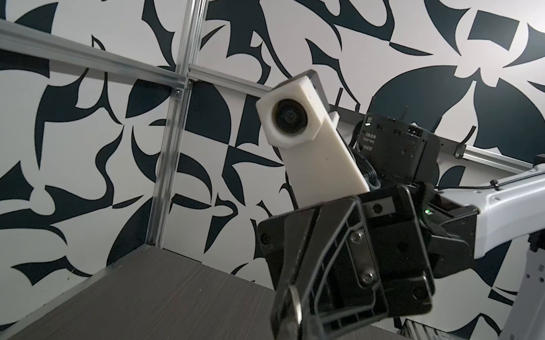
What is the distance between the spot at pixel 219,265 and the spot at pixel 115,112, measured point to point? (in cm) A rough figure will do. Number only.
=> 46
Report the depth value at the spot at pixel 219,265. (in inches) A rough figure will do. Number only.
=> 33
